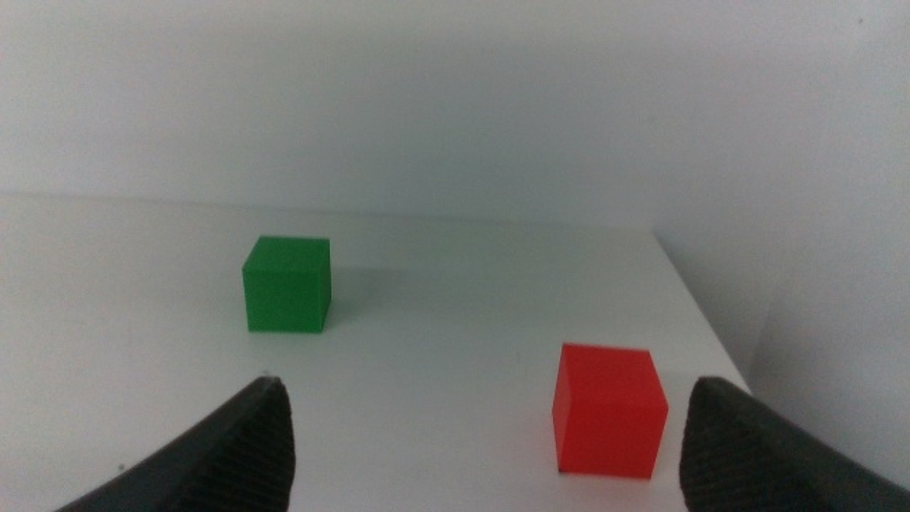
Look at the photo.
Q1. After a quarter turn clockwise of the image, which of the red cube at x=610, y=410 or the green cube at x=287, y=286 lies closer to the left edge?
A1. the red cube

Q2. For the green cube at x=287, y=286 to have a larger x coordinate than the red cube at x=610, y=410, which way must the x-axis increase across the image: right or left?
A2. left

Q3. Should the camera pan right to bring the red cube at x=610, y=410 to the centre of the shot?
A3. yes

